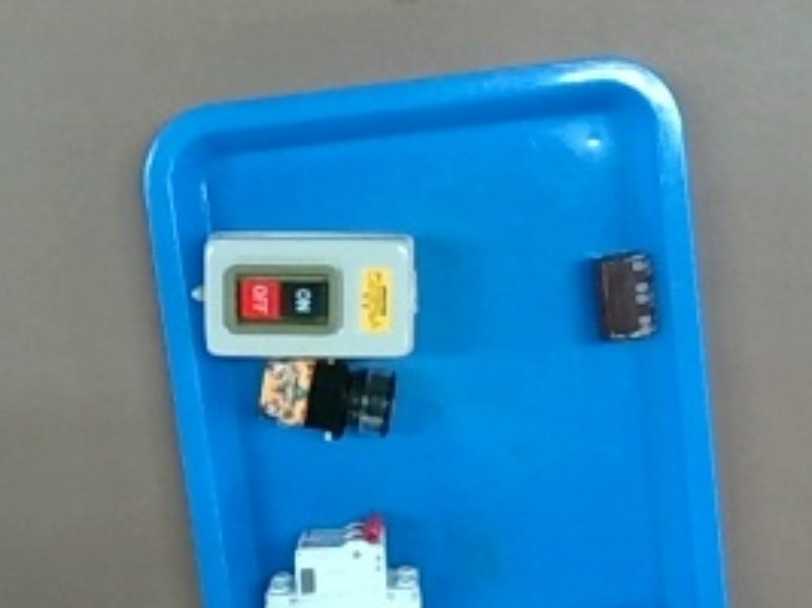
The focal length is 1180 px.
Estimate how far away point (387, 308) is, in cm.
55.9
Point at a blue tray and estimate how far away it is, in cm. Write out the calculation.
Location: (539, 469)
Endpoints: (180, 437), (702, 375)
Apparent span = sqrt((702 - 180)**2 + (437 - 375)**2) = 526 px
Real span ~ 26.2 cm
Distance = focal length * real span / apparent span = 1180 * 26.2 / 526 = 58.8 cm
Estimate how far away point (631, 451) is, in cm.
62.0
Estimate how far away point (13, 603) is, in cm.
63.0
